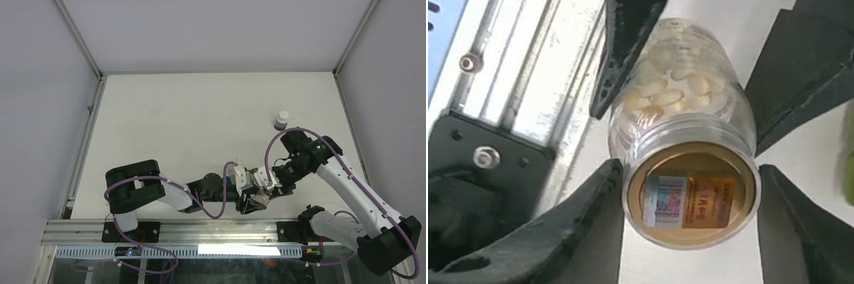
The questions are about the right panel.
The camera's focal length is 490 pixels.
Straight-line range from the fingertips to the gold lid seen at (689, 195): 1.3 centimetres.
